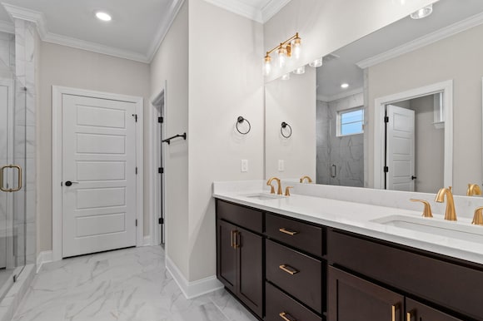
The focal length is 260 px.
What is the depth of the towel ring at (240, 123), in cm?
245.5
